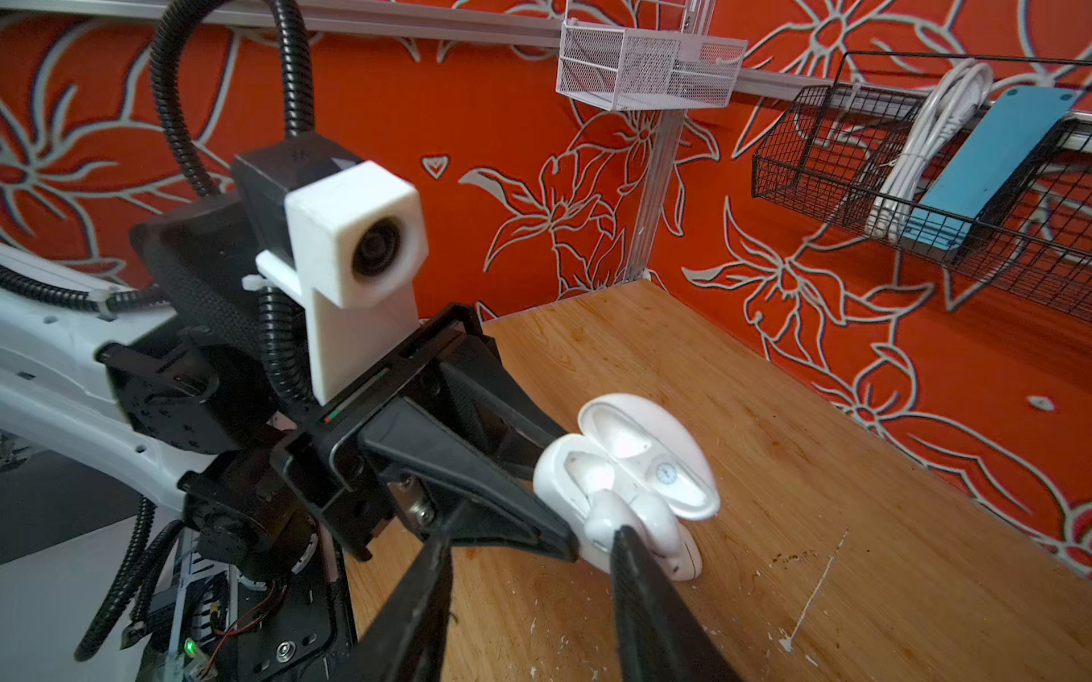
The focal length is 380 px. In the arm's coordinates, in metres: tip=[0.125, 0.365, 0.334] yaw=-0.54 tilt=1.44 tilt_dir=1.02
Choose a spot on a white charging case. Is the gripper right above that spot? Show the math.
White charging case: pixel (635, 456)
Going straight down, the gripper lands: below the image
Error right in the image: about 0.034 m
Error up in the image: about 0.027 m
Image right, in the arm's axes = (cos(yaw), sin(yaw)) = (cos(-0.54), sin(-0.54)) = (0.858, -0.514)
Image up, in the arm's axes = (-sin(yaw), cos(yaw)) = (0.514, 0.858)
Move = error right * image right + error up * image up = 0.034 * (0.858, -0.514) + 0.027 * (0.514, 0.858) = (0.043, 0.006) m
Goal = tip + move = (0.125, 0.365) + (0.043, 0.006) = (0.168, 0.371) m
Distance to move = sqrt(0.043^2 + 0.006^2) = 0.043 m
Lined up (within 0.02 m)? 0.043 >= 0.02, so no
